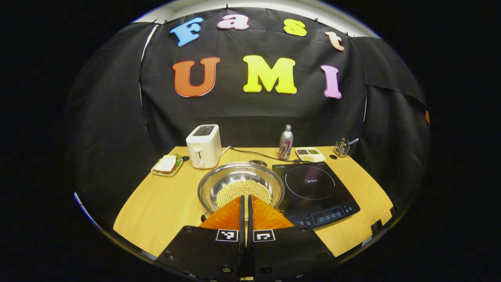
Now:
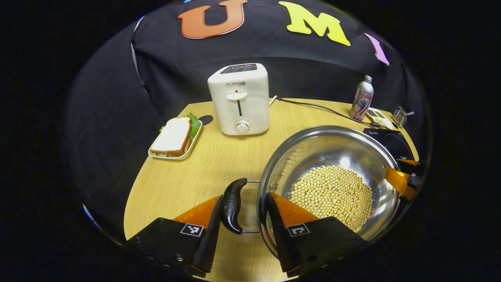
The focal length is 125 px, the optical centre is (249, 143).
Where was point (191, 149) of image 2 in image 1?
[176, 172]
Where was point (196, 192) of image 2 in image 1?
[175, 191]
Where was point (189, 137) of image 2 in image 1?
[175, 166]
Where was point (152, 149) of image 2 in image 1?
[153, 168]
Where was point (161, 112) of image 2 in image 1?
[156, 148]
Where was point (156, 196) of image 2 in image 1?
[153, 192]
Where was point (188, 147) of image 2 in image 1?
[174, 171]
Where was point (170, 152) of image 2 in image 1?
[164, 172]
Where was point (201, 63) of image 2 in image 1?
[186, 119]
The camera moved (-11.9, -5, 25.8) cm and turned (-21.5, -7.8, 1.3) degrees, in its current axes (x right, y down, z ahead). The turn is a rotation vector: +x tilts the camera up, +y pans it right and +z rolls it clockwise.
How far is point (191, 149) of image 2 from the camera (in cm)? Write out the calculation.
Same point in image 1: (176, 172)
Lens distortion: too large to triangulate
Estimated depth ≈ 26.1 cm
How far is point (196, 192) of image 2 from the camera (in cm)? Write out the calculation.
Same point in image 1: (175, 191)
Lens distortion: too large to triangulate
Estimated depth ≈ 19.2 cm
